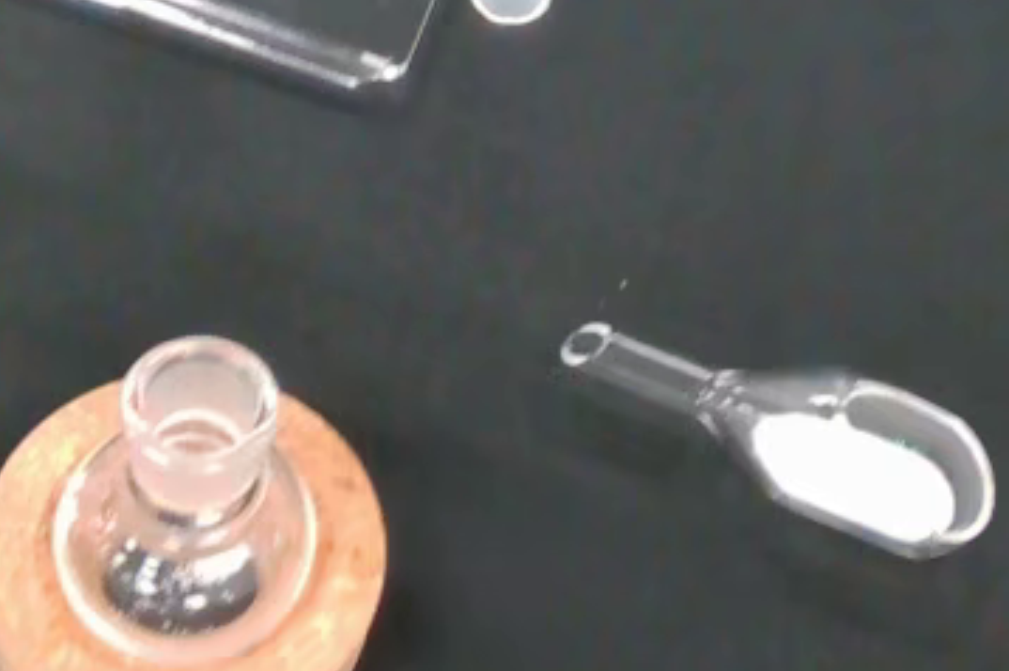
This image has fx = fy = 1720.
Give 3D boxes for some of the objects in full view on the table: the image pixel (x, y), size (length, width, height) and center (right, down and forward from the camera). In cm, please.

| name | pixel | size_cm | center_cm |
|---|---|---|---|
| glass weighing funnel | [892, 469] | [10.7, 3.0, 2.5] | [6.5, 2.3, 40.8] |

